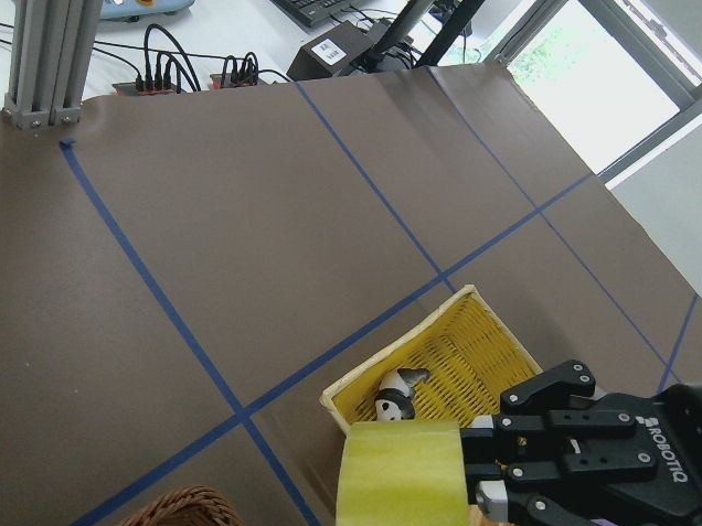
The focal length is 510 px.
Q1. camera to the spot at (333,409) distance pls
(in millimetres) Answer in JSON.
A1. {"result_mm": 478}

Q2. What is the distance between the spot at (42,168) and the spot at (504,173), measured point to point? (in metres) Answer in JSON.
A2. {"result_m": 0.846}

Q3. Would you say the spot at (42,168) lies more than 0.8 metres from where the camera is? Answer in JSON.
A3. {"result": false}

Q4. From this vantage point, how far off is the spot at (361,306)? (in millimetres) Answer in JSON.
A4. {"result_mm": 659}

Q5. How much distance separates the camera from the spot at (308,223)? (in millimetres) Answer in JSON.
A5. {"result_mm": 687}

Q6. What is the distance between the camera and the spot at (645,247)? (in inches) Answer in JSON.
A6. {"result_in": 49.9}

